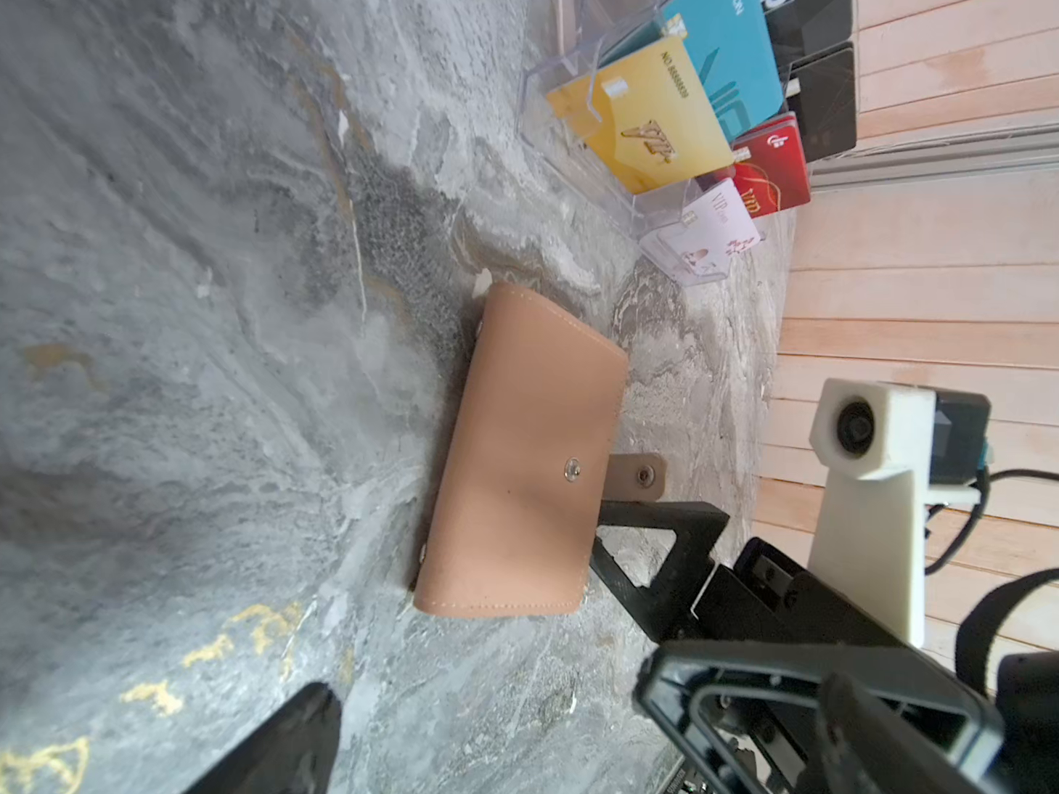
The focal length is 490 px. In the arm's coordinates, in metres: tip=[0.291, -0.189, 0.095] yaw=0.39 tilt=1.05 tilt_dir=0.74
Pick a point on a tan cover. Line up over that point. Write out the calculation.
Tan cover: at (509, 547)
Spot straight below the gripper: (313, 591)
Gap right in the picture ≈ 0.060 m
Gap up in the picture ≈ -0.005 m, ignoring height (the point only appears above the landing spot because of the viewpoint)
Picture right, in the arm's axes = (cos(yaw), sin(yaw)) = (cos(0.39), sin(0.39)) = (0.925, 0.380)
Picture up, in the arm's axes = (-sin(yaw), cos(yaw)) = (-0.380, 0.925)
Move = gap right * picture right + gap up * picture up = 0.060 * (0.925, 0.380) + (-0.005) * (-0.380, 0.925) = (0.057, 0.018) m
Goal = tip + move = (0.291, -0.189) + (0.057, 0.018) = (0.348, -0.171) m
Length of the move = sqrt(0.057^2 + 0.018^2) = 0.060 m
Lined up before moving (within 0.02 m)? 0.060 >= 0.02, so no
